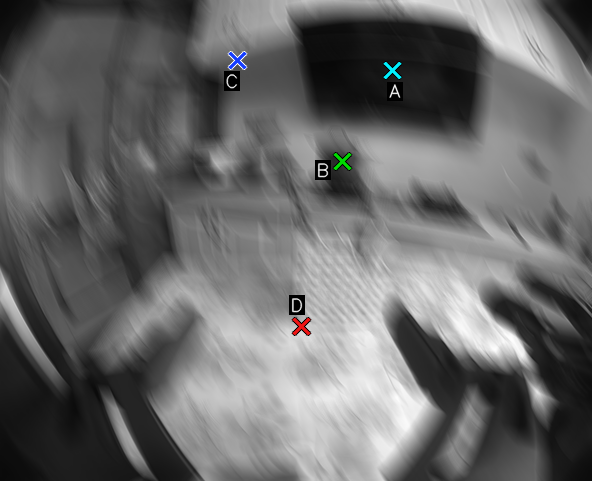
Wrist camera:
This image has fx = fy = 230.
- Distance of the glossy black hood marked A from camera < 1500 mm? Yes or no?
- yes
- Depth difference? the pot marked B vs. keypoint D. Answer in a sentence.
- Along the optical axis, the pot marked B is offset behind keypoint D by 546 mm.
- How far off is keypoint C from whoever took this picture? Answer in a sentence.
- Relative to the camera, keypoint C sits at a depth of 1051 mm.
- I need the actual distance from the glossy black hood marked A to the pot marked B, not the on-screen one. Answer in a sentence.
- Measured in 3D, the distance from the glossy black hood marked A to the pot marked B is 539 mm.
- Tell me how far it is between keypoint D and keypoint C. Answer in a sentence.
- The distance of keypoint D from keypoint C is about 1495 mm.
